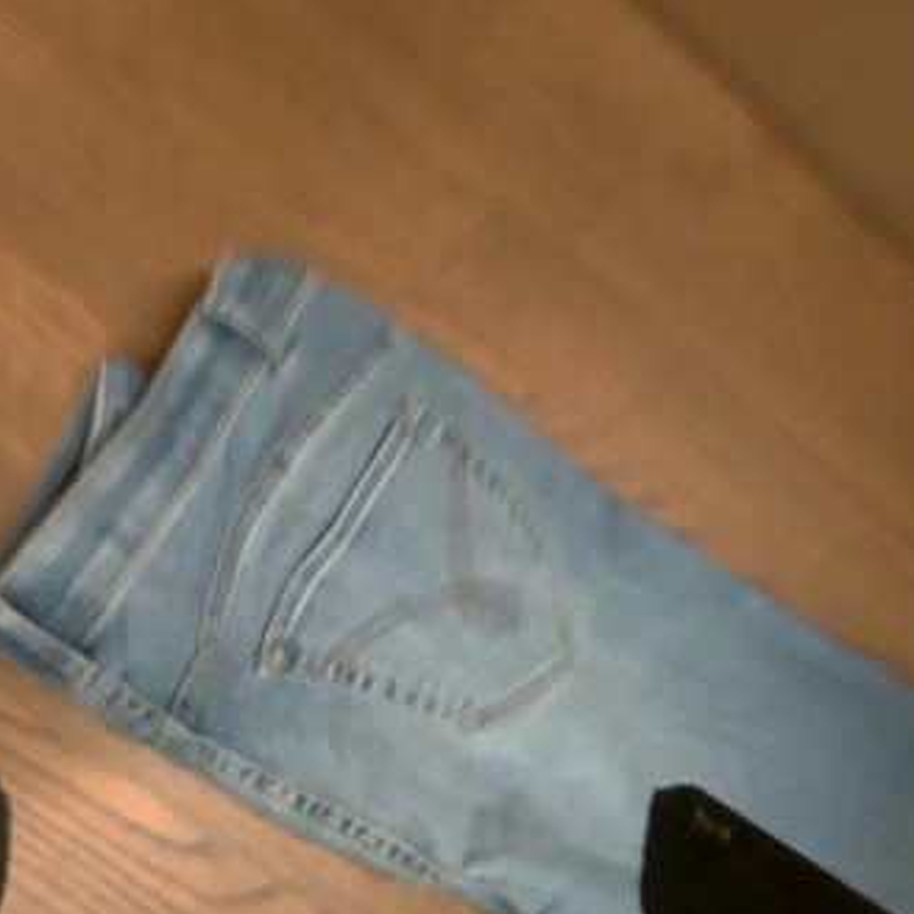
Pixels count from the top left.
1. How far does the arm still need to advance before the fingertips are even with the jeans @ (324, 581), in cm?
~31.3 centimetres
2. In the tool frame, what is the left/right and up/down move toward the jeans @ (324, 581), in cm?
left: 0.4 centimetres, then down: 16.3 centimetres
